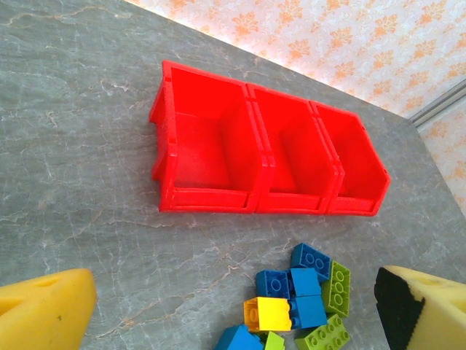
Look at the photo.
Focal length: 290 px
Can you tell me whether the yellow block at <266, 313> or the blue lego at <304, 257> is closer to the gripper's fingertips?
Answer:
the yellow block
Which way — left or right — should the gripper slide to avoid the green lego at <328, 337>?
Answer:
left
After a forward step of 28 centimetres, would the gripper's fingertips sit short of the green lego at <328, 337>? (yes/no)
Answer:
no
